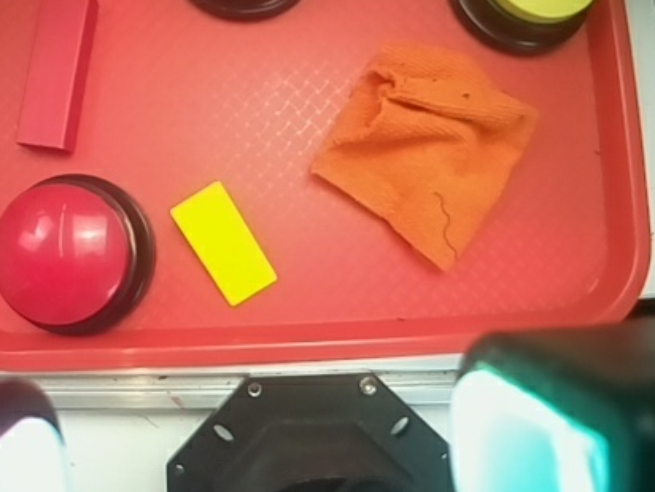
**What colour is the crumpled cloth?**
The cloth is orange.

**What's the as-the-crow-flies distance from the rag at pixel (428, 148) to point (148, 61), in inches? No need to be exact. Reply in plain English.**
The segment joining the rag at pixel (428, 148) and point (148, 61) has a length of 7 inches.

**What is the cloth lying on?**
The cloth is lying on a red tray.

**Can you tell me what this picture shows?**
It shows a red tray seen from above, holding an orange cloth, a yellow block, a red block and some round dome-shaped buttons with black bases, with parts of a gripper at the bottom edge.

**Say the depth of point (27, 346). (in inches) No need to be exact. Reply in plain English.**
The camera is separated from point (27, 346) by 11 inches.

